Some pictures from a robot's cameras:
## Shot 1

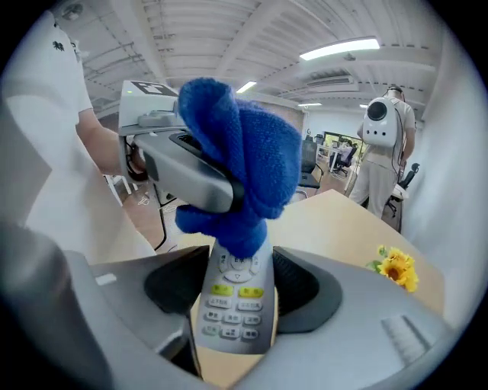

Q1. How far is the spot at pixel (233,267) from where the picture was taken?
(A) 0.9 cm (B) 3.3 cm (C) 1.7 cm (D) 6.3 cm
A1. (D)

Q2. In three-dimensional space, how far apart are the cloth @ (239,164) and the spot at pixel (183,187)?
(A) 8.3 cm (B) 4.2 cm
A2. (B)

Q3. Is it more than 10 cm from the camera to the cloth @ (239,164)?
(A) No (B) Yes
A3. (A)

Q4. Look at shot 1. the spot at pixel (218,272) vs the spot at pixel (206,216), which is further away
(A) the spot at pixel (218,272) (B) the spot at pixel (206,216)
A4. (B)

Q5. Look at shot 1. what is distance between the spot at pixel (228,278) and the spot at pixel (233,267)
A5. 0.7 cm.

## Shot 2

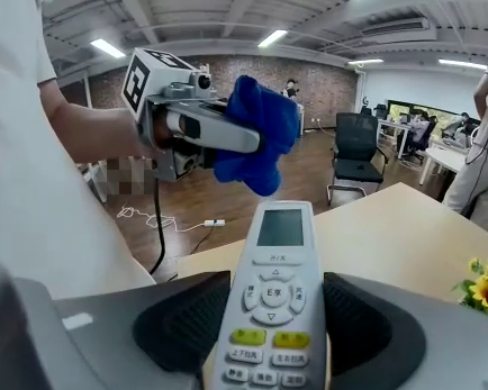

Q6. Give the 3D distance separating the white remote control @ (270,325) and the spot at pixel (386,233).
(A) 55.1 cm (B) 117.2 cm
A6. (A)

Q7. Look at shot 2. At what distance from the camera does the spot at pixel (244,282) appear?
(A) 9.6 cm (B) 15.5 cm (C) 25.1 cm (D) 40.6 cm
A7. (A)

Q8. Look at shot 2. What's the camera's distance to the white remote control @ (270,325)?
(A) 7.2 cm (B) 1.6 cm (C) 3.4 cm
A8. (A)

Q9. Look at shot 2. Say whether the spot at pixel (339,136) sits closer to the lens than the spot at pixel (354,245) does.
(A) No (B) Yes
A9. (A)

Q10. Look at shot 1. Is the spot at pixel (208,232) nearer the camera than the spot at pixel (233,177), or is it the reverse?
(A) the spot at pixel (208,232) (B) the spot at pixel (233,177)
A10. (B)

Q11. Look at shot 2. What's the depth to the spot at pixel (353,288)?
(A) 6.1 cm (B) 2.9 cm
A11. (A)

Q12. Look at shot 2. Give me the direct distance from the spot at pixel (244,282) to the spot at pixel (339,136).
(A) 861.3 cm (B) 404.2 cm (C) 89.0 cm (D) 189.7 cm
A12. (D)

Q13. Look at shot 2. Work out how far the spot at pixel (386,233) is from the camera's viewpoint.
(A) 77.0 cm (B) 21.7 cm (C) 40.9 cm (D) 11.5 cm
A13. (C)

